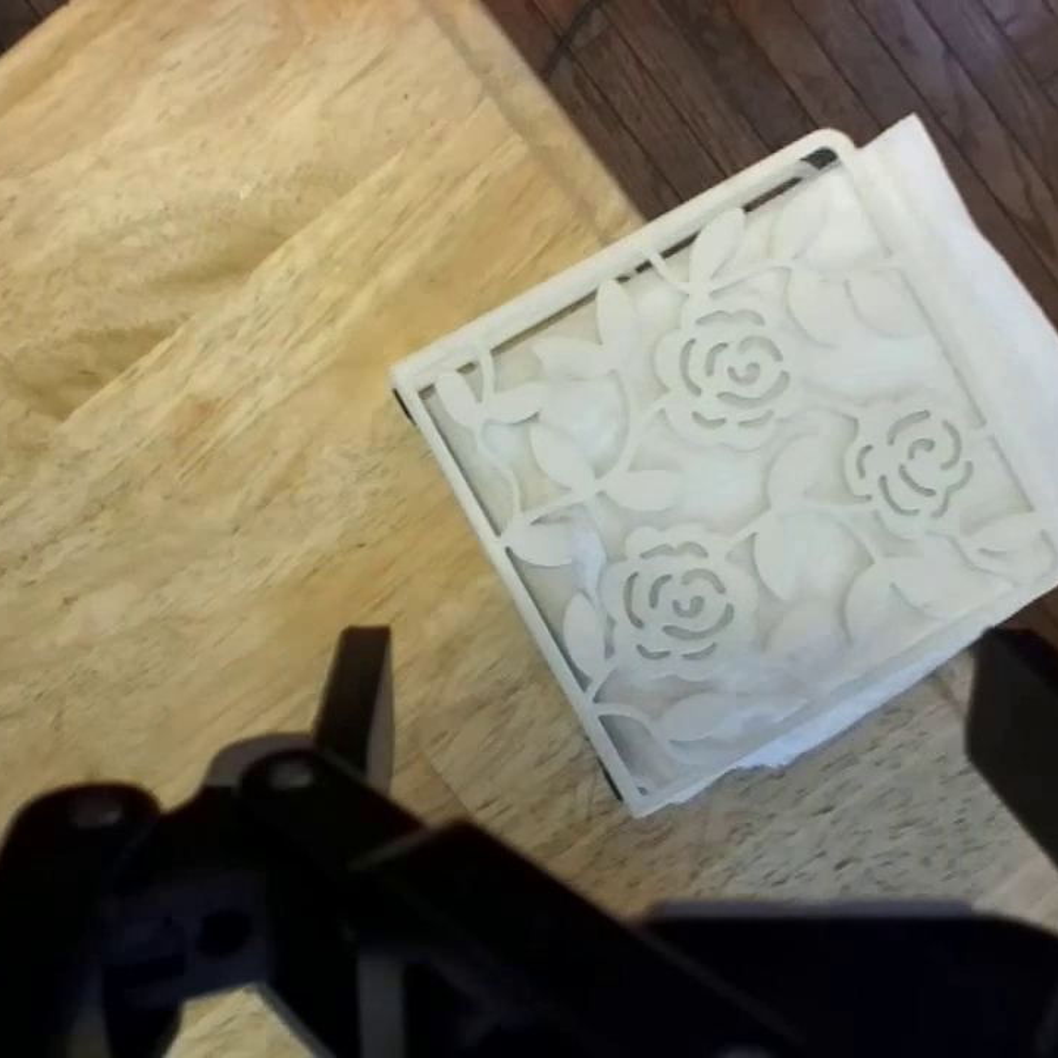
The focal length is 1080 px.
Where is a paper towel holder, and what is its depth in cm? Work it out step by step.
Position in the image: (741, 497)
Edge pixels: (625, 239), (874, 685)
Apparent size = sqrt((874 - 625)^2 + (685 - 239)^2) = 511 px
Physical size ≈ 15.6 cm
Depth = focal length * physical size / apparent size = 1080 * 15.6 / 511 = 33.0 cm
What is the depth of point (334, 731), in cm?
12.7
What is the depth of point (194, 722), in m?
0.372
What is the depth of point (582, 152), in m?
0.366
